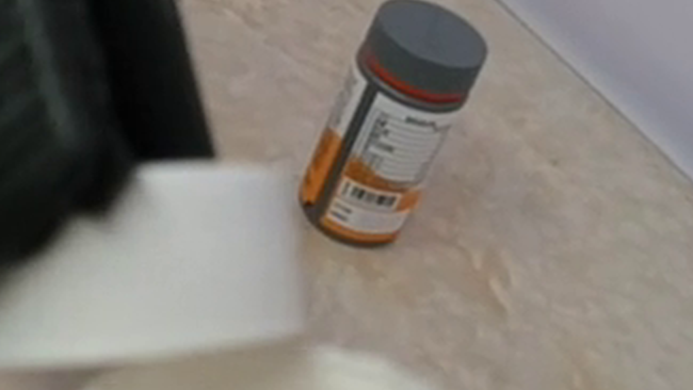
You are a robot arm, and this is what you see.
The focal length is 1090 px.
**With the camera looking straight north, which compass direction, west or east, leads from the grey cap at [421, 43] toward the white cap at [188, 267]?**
West

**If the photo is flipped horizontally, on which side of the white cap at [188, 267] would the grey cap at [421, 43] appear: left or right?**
Left

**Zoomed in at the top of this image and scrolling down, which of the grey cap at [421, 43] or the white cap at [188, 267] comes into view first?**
The grey cap

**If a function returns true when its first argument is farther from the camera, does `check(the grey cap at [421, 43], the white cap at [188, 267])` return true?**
Yes

